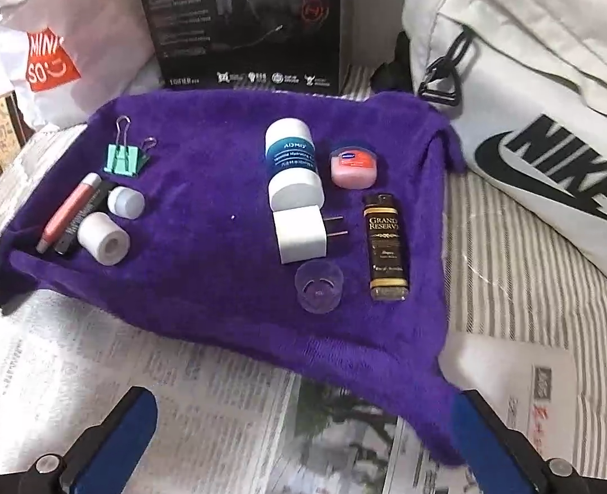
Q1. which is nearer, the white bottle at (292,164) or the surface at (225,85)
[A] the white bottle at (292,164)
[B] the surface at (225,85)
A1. A

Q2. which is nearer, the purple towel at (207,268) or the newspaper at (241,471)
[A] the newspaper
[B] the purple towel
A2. A

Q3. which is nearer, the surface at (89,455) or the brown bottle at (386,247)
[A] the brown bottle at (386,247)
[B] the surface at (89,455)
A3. B

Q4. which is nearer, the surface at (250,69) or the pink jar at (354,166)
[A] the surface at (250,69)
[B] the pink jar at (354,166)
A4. B

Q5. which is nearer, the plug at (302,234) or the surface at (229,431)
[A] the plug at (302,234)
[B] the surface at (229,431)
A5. B

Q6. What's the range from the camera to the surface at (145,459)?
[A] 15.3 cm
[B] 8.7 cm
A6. A

